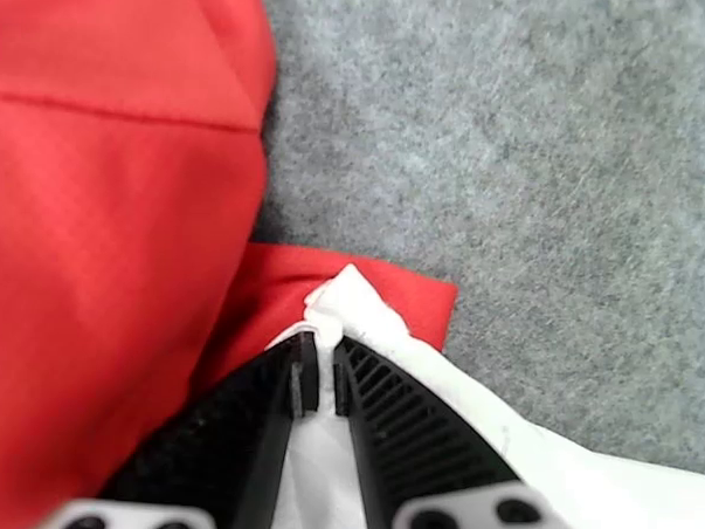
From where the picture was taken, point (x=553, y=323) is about 12 centimetres away.
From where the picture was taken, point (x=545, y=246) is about 12 centimetres away.
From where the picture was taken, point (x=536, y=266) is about 12 centimetres away.
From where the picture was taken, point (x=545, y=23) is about 11 centimetres away.
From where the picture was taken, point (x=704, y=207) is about 12 centimetres away.
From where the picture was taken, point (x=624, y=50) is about 12 centimetres away.
